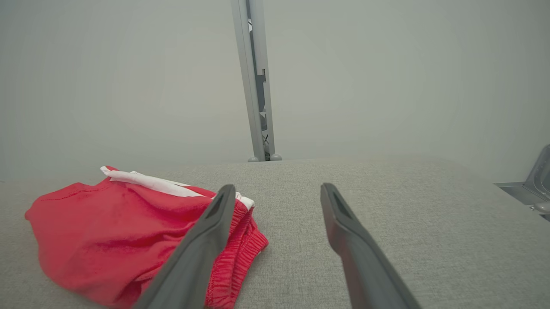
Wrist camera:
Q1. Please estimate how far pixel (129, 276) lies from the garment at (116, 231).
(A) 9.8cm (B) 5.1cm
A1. (B)

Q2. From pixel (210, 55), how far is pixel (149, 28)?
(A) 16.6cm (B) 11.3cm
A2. (A)

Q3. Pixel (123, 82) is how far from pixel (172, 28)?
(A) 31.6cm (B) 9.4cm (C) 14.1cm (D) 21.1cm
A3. (D)

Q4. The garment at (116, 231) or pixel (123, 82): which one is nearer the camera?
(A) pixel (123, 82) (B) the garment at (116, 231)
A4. (B)

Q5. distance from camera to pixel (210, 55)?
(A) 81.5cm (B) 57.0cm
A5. (B)

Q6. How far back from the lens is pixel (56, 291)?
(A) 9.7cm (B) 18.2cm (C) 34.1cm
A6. (B)

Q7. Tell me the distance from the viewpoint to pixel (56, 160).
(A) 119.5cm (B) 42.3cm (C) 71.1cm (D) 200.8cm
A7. (C)

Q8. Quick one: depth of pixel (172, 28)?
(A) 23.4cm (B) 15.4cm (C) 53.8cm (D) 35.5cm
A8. (C)

